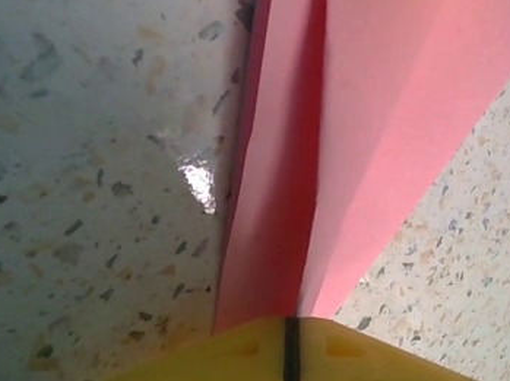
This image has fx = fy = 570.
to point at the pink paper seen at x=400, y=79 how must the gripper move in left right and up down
1.8cm right, then 3.7cm up

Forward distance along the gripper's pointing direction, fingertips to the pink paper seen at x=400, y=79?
2.5cm

